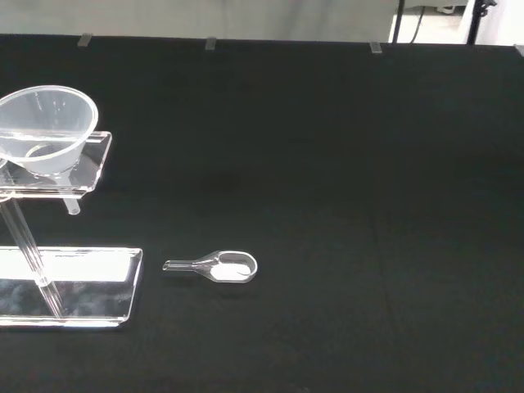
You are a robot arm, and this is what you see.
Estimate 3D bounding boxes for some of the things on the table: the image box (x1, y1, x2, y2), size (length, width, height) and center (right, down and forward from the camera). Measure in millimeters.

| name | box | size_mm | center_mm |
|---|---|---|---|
| clear plastic scoop | [163, 251, 257, 283] | [105, 30, 17] | [-59, 80, 571] |

